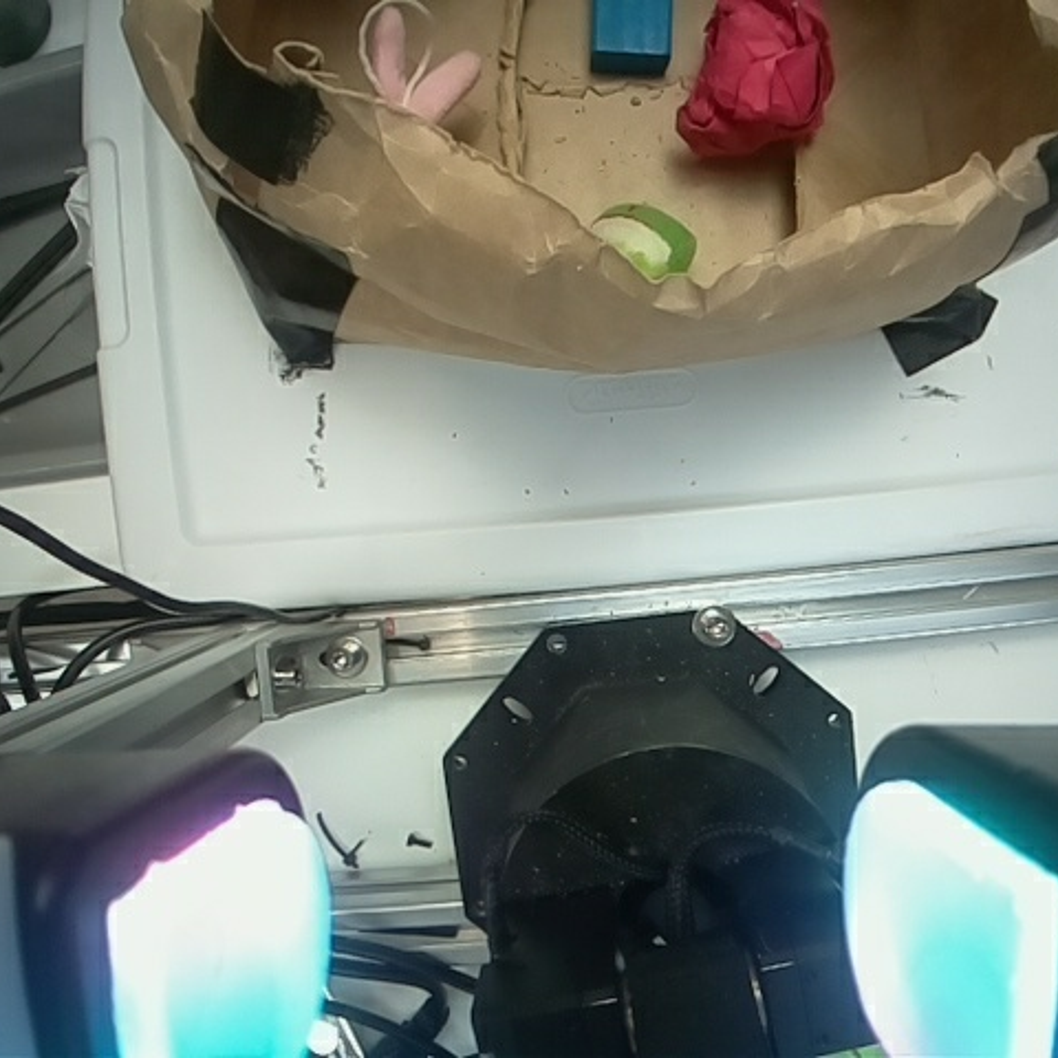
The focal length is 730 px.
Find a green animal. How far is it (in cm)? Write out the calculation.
Location: (649, 241)
Opposite edges: (616, 208), (686, 271)
Apparent span = sqrt((686 - 616)**2 + (271 - 208)**2) = 94 px
Real span ~ 3.5 cm
Depth = focal length * real span / apparent span = 730 * 3.5 / 94 = 27.2 cm
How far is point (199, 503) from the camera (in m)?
0.279
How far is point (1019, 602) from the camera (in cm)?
27.4
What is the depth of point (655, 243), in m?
0.262
